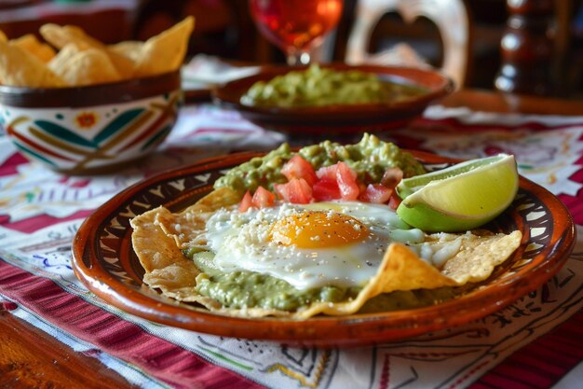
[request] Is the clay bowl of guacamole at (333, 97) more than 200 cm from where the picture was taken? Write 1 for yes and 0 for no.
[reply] 0
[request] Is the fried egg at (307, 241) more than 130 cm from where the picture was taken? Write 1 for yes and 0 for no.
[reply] 0
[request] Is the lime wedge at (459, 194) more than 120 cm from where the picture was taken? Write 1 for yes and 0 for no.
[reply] 0
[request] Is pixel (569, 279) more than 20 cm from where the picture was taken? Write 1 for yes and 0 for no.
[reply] 1
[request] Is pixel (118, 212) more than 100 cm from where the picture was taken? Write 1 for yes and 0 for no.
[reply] 0
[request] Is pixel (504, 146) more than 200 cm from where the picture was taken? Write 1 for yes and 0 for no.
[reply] 0
